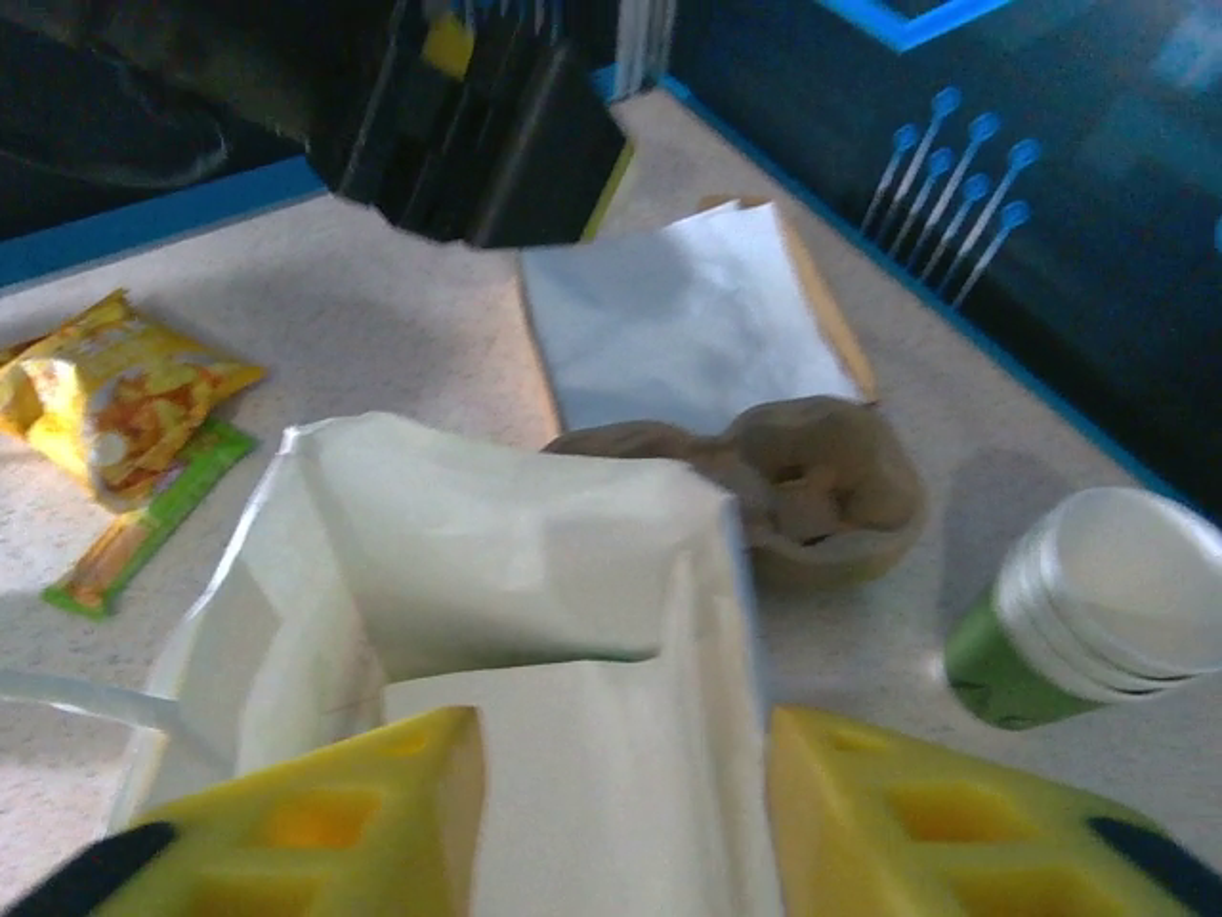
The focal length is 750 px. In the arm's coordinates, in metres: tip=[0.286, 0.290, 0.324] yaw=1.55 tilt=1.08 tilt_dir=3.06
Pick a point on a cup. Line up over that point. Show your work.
Cup: pixel (1054, 644)
Going straight down, the gripper lands at: (562, 897)
Gap right in the image ≈ 0.212 m
Gap up in the image ≈ 0.099 m
Image right, in the arm's axes = (cos(yaw), sin(yaw)) = (cos(1.55), sin(1.55)) = (0.021, 1.000)
Image up, in the arm's axes = (-sin(yaw), cos(yaw)) = (-1.000, 0.021)
Move = gap right × image right + gap up × image up = 0.212 × (0.021, 1.000) + 0.099 × (-1.000, 0.021) = (-0.095, 0.214) m
New position = tip + move = (0.286, 0.290) + (-0.095, 0.214) = (0.191, 0.504) m
Length of the move = √((-0.095)² + 0.214²) = 0.234 m
Lined up already (within 0.02 m)? 0.234 ≥ 0.02, so no
